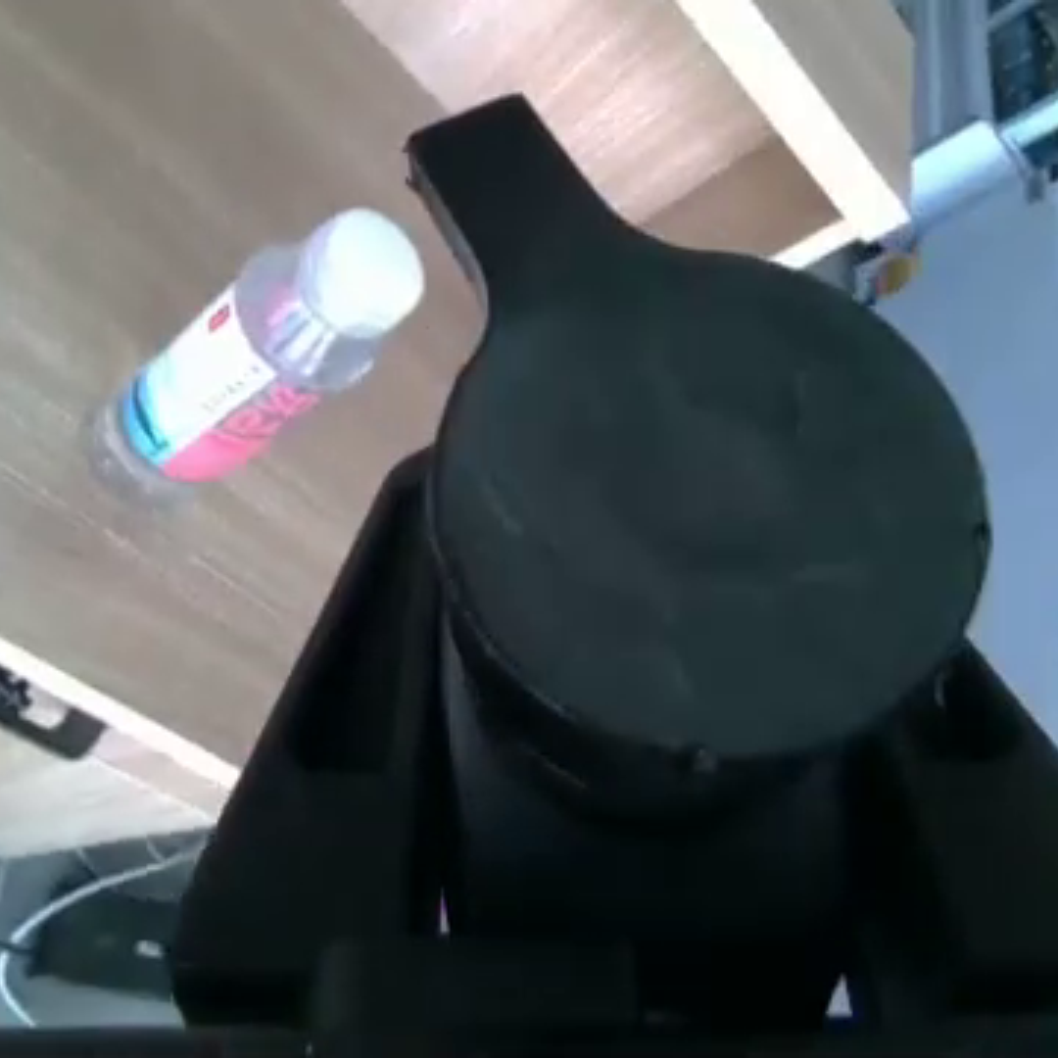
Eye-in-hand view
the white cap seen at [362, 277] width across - 3.9 cm
